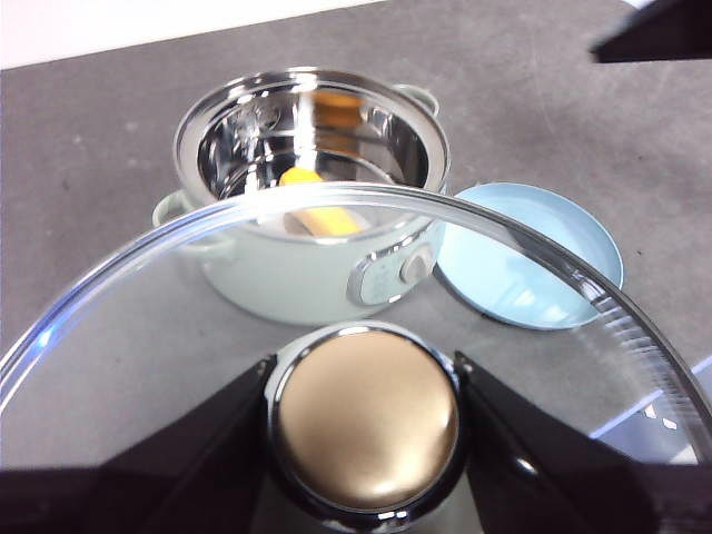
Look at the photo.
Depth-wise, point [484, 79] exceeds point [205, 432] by 0.684 metres.
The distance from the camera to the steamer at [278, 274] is 0.396 metres.
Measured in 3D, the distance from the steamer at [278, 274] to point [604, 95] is 0.628 metres.
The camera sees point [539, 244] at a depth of 0.174 metres.
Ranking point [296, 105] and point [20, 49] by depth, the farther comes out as point [20, 49].
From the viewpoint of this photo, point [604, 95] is 0.768 metres away.
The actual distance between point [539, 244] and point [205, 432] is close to 0.128 metres.
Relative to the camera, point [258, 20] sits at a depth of 0.843 metres.
